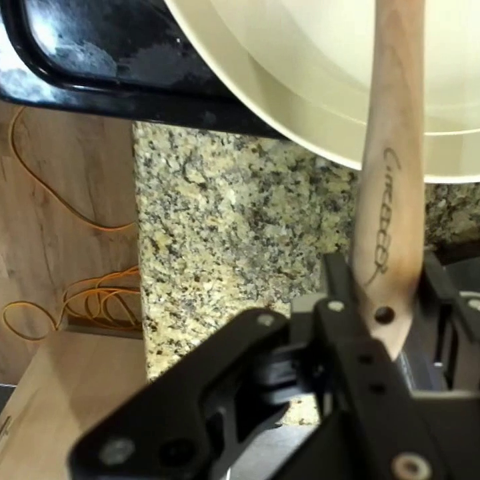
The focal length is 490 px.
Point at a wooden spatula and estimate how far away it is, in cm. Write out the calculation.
Position in the image: (387, 257)
Edge pixels: (360, 174), (422, 180)
Apparent span = √((422 - 360)² + (180 - 174)²) = 62 px
Physical span ≈ 2.0 cm
Distance from the camera = focal length × physical span / apparent span = 490 × 2.0 / 62 = 15.8 cm
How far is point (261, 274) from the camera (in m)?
0.452
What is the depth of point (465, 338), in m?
0.118
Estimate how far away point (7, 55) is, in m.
0.279
